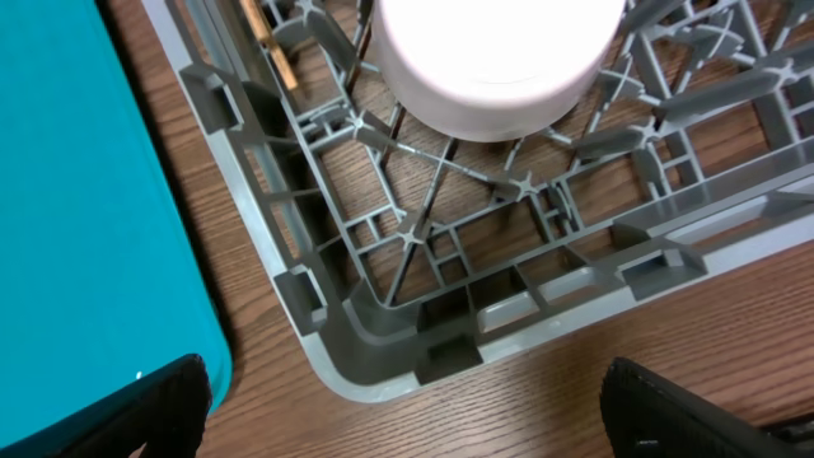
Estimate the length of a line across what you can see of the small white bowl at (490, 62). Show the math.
True size ≈ 9.5 cm
Opposite edges: (382, 71), (597, 71)
Size in the image = 597 - 382 = 215 px
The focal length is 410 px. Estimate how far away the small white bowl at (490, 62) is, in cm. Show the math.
Depth = focal length · true size / size in the image = 410 · 9.5 / 215 = 18.1 cm
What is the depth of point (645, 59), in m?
0.233
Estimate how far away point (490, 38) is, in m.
0.163
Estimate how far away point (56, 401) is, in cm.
31.2
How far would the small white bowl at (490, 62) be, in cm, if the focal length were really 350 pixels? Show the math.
Depth = focal length · true size / size in the image = 350 · 9.5 / 215 = 15.5 cm
